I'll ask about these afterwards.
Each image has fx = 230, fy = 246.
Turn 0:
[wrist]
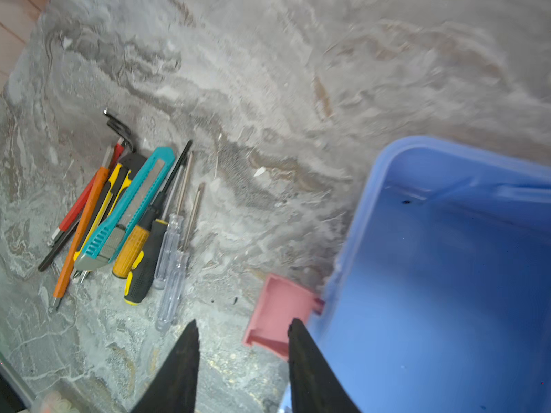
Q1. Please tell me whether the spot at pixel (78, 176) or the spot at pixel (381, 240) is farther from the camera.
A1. The spot at pixel (78, 176)

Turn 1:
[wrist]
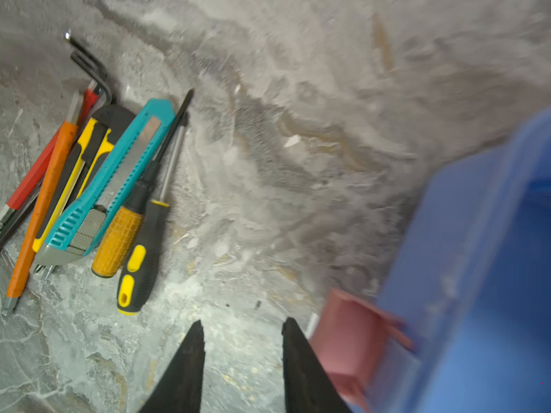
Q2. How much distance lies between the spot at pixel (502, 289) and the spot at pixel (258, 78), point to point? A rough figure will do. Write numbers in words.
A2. Nineteen centimetres

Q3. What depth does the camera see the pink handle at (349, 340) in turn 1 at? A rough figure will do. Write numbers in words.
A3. Twelve centimetres

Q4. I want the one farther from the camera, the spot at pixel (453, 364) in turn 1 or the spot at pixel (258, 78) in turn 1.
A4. The spot at pixel (258, 78) in turn 1

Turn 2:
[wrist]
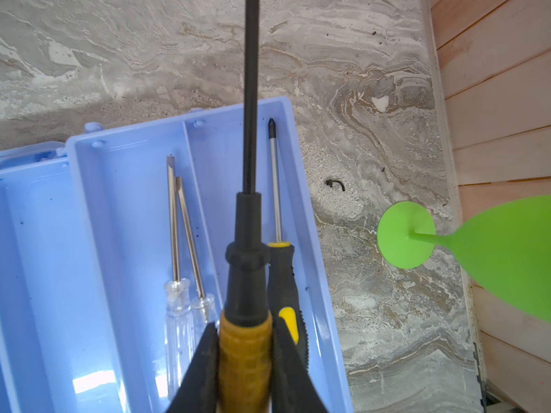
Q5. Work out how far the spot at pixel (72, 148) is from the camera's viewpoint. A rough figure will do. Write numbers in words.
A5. Ten centimetres

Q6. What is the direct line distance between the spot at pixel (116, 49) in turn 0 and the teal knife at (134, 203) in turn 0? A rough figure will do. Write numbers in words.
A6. Twenty-three centimetres

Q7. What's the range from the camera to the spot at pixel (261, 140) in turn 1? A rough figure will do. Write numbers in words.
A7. Nineteen centimetres

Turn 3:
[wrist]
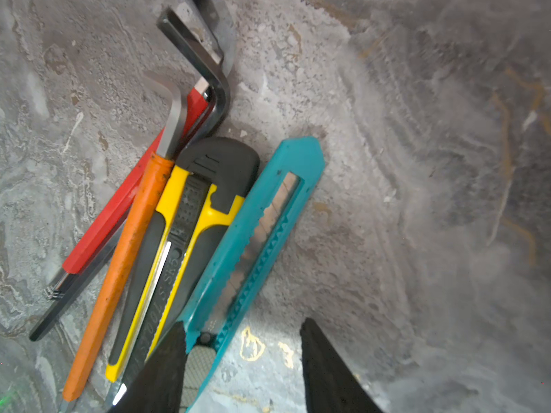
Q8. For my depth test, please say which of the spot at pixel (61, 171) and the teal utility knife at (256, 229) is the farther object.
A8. The spot at pixel (61, 171)

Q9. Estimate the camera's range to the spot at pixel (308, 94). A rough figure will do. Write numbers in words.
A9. Eleven centimetres

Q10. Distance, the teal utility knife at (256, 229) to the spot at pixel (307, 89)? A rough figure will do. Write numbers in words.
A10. Seven centimetres

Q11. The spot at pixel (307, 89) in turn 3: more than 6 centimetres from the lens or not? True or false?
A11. True

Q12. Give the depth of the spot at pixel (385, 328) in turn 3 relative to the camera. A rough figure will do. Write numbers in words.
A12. Eleven centimetres

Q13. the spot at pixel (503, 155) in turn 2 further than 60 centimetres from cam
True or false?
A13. False

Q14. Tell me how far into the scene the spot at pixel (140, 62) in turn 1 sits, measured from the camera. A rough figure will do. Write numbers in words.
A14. Nineteen centimetres

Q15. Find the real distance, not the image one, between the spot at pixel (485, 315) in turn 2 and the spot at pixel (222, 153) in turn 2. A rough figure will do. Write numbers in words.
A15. Forty-four centimetres

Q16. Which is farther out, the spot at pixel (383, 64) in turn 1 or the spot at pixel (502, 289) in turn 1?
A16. The spot at pixel (383, 64) in turn 1

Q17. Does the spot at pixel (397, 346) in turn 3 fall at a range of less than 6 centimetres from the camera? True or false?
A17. False

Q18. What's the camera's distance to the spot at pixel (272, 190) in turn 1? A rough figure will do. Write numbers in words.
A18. Nineteen centimetres

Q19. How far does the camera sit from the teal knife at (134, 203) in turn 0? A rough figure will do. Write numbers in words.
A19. Twenty-four centimetres

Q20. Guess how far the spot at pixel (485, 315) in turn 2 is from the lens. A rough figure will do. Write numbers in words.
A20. Thirty-eight centimetres

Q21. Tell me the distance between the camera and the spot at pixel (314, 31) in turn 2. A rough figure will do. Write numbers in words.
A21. Twenty-eight centimetres

